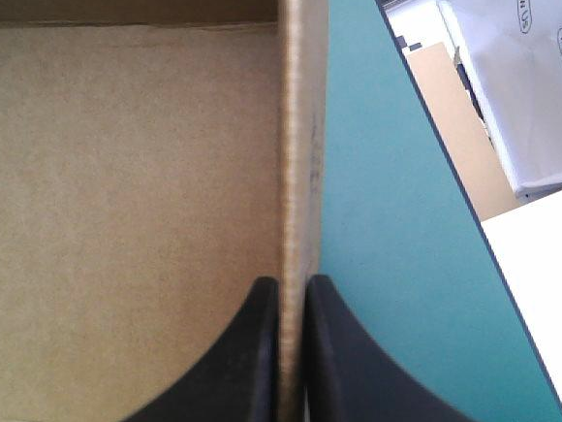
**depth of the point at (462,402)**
Around 24.4 centimetres.

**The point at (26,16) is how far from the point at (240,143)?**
Looks like 10.0 centimetres.

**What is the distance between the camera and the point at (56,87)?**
The point at (56,87) sits about 19.8 centimetres away.

